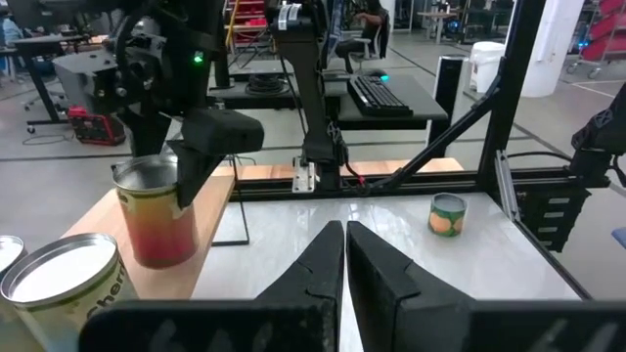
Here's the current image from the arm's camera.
To bring the small can seen at (68, 280) over to the orange can seen at (159, 223), does the robot need to move it down or up in the image?
A. up
B. down
A
To reach where the small can seen at (68, 280) sits, must the orange can seen at (159, 223) move closer to the camera or farther from the camera?
A. closer
B. farther
A
To bring the greenish can seen at (448, 205) to the orange can seen at (159, 223), should the robot move it toward the left or the right side of the image?
A. right
B. left
B
To land on the small can seen at (68, 280), should the greenish can seen at (448, 205) move up or down on screen?
A. up
B. down
B
Is the greenish can seen at (448, 205) narrow enough for the fingers, given they open to 20mm?
A. Yes
B. No
B
When the greenish can seen at (448, 205) is moved to the small can seen at (68, 280), does it go right or left in the photo?
A. right
B. left
B
Depth from the camera, the greenish can seen at (448, 205) as reference: is the orange can seen at (159, 223) farther or closer?
A. farther
B. closer
B
